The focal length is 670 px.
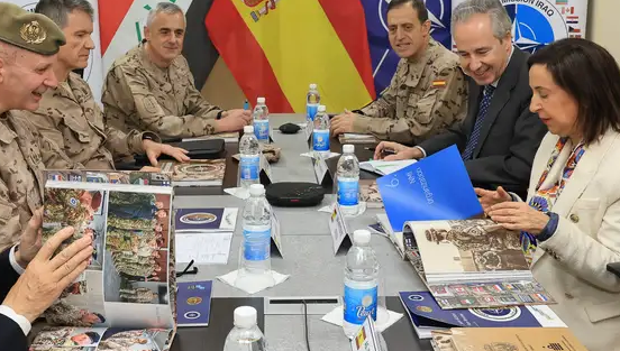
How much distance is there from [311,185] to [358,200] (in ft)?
0.67

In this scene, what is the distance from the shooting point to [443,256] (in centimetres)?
170

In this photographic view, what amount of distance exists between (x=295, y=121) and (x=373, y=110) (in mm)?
463

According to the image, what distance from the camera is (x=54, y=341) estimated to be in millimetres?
1369

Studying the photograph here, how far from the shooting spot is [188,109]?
4066mm

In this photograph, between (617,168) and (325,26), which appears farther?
(325,26)

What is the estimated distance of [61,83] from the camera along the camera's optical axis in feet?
9.13

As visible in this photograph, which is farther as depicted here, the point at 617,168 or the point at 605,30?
the point at 605,30

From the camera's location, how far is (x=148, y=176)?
52.1 inches

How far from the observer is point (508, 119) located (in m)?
2.73

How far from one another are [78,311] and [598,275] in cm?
132

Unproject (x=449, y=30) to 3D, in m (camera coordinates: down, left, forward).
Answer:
(-1.05, -1.01, 4.85)

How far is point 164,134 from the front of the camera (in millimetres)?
3509

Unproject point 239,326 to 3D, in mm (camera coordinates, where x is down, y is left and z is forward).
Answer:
(269, 126, 1216)

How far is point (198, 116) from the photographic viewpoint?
157 inches

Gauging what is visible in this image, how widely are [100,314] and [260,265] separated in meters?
0.51

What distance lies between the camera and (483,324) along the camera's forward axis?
1487 millimetres

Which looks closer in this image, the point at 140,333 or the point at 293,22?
the point at 140,333

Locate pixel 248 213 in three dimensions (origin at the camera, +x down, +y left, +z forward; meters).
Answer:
(0.11, 0.17, 1.89)

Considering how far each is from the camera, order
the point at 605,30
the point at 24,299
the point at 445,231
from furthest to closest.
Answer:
the point at 605,30
the point at 445,231
the point at 24,299

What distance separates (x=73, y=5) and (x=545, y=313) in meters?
2.13

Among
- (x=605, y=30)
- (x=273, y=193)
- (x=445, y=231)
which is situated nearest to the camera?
(x=445, y=231)

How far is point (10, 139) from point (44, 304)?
74cm
